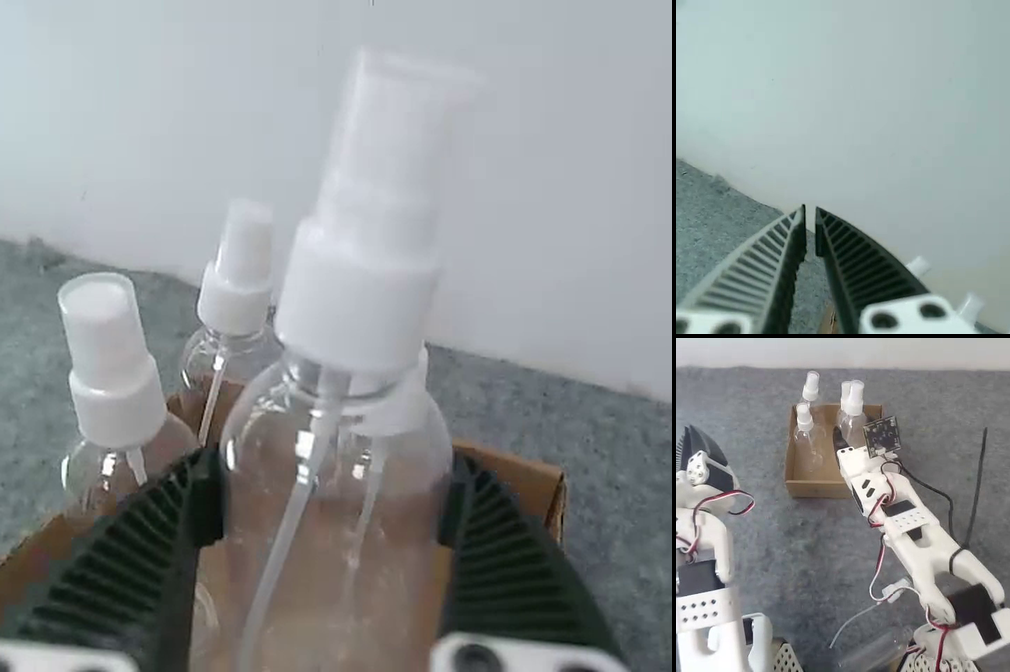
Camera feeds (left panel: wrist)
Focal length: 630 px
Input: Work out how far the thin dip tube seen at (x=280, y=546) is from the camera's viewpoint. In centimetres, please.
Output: 11.2 centimetres
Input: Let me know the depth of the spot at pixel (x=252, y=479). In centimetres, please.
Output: 11.1 centimetres
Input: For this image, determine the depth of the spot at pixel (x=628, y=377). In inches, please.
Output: 14.8 inches
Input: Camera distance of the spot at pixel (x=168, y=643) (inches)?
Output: 3.3 inches
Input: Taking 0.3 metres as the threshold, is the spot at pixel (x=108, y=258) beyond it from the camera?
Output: yep
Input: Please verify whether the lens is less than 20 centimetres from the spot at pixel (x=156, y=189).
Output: nope
